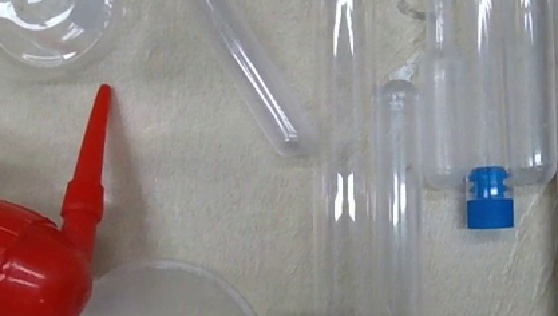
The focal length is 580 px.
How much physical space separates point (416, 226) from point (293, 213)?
3.6 cm

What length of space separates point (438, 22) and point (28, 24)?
0.124m

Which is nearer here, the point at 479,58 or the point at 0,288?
the point at 0,288

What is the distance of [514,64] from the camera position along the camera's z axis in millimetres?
168

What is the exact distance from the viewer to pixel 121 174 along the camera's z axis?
6.97 inches

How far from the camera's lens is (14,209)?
5.71 inches

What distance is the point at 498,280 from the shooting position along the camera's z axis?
0.164m

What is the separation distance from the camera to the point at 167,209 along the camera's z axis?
17.5 cm

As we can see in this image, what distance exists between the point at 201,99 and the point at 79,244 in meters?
0.056

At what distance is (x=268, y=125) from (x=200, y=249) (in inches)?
1.66

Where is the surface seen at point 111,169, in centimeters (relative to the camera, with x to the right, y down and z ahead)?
(-5.1, 0.4, 17.7)

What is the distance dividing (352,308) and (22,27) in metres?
0.132

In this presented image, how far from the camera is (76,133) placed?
7.05 inches

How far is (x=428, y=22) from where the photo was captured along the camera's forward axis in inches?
6.79

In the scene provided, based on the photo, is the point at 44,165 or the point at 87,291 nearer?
the point at 87,291

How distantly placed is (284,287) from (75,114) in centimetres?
8.2

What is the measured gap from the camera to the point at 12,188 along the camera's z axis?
18.0cm

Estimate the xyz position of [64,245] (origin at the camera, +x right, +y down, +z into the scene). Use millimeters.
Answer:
(-53, 22, 143)

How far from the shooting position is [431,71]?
171mm

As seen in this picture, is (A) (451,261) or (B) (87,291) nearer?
(B) (87,291)

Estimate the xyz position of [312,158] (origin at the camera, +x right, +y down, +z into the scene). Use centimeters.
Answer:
(1.0, 0.0, 17.2)
